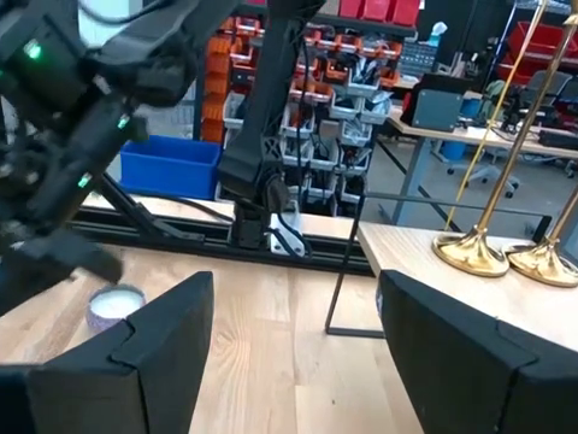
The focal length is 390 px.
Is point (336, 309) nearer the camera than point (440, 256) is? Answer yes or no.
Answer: no
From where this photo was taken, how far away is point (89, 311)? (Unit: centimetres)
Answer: 38.2 centimetres
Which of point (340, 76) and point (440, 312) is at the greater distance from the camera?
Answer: point (340, 76)
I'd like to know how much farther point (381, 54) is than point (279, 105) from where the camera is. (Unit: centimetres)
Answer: 145.8 centimetres
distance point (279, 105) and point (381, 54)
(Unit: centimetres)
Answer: 166.0 centimetres
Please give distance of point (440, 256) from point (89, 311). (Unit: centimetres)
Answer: 34.6 centimetres
